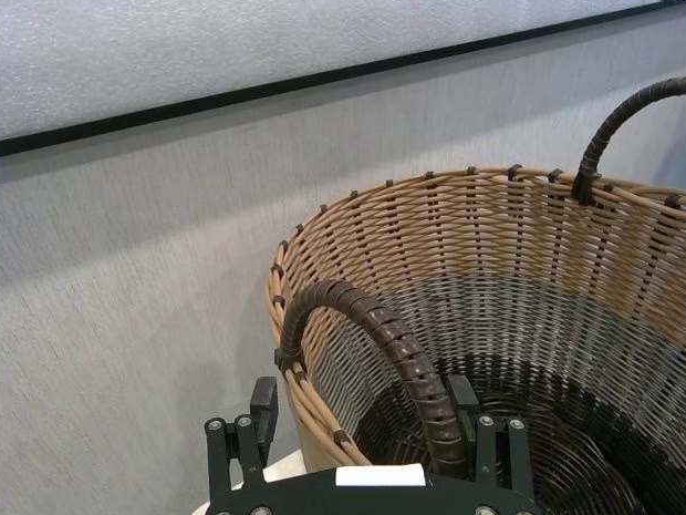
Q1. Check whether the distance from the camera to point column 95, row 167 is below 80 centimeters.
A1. yep

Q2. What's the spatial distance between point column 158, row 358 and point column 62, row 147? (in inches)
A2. 10.0 inches

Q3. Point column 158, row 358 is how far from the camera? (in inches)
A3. 19.5 inches

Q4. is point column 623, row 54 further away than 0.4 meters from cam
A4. yep

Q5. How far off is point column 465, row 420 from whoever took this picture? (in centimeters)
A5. 14.3 centimeters

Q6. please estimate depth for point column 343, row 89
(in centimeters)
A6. 46.9 centimeters

